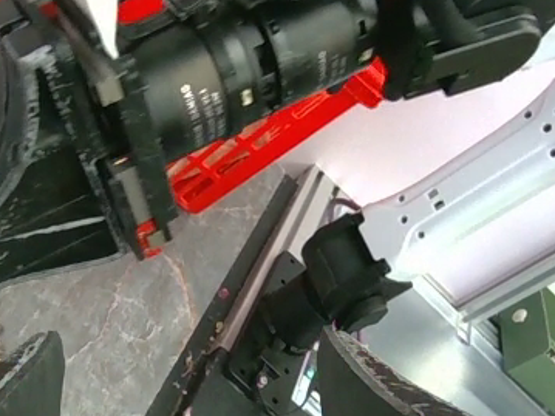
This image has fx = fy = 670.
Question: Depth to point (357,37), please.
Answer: Roughly 27 cm.

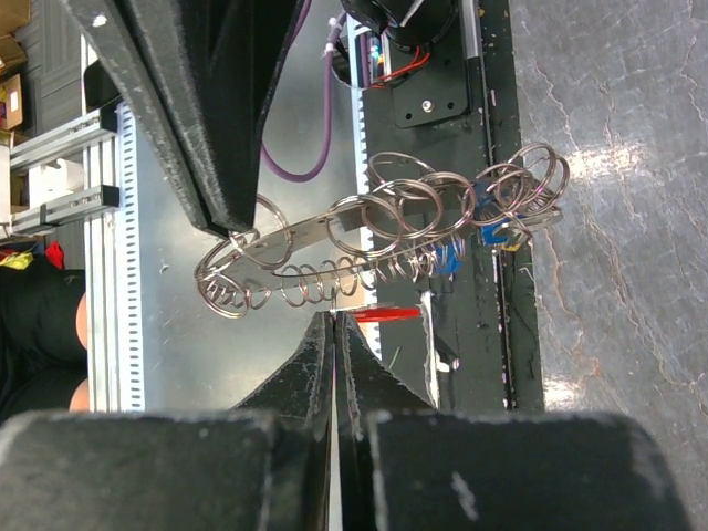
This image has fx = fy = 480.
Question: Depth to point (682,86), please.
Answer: Roughly 35 cm.

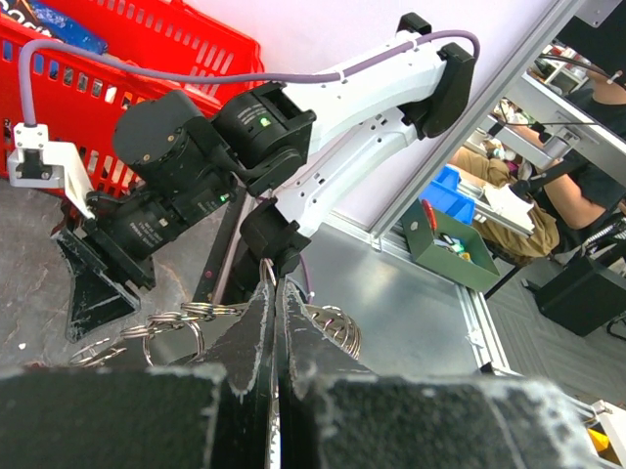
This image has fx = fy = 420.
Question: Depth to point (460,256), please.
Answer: Roughly 91 cm.

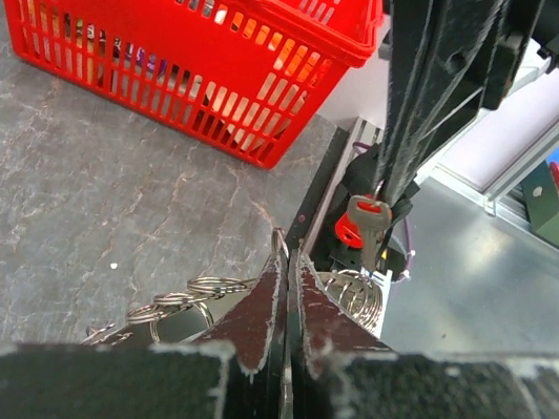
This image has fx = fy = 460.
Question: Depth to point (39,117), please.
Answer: Roughly 57 cm.

